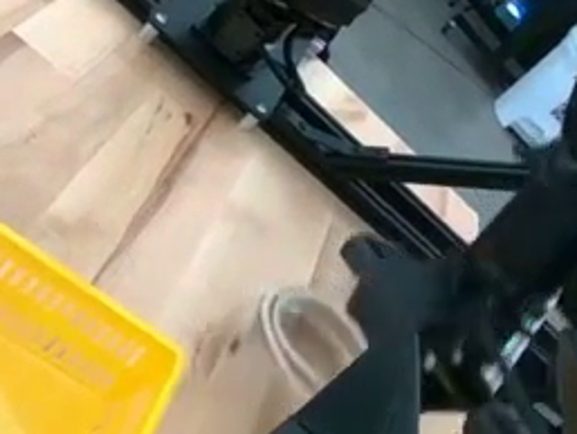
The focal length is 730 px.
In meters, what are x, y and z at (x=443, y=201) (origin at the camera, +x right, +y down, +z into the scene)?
(0.181, -0.019, 0.832)

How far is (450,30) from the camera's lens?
391.7 centimetres

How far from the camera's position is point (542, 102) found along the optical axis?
3550 millimetres

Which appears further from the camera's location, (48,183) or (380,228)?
(380,228)

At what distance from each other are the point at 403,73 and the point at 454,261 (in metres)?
2.872

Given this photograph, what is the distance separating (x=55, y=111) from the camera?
0.527 metres

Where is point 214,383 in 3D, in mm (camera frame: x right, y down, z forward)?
(-45, 107, 483)

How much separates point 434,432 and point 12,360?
1.121 feet

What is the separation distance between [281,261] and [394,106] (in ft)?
8.003

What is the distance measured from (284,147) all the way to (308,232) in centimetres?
9.1

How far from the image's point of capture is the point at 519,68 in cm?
395.6

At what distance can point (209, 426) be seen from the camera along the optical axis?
0.462 m

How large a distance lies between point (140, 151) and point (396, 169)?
229 mm

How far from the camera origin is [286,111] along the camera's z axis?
676 mm

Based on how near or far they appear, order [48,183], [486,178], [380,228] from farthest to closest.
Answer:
[380,228] > [486,178] > [48,183]

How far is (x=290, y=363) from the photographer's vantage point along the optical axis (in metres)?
0.535

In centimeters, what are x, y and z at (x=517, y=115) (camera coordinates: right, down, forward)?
(118.6, -52.7, 364.2)

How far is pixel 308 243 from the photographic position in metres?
0.629

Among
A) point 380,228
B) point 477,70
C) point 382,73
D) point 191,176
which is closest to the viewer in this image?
point 191,176

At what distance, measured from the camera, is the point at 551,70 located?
11.377 ft

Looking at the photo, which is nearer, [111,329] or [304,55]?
[111,329]

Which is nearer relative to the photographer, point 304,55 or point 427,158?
point 427,158

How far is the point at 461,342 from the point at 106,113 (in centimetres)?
31.6
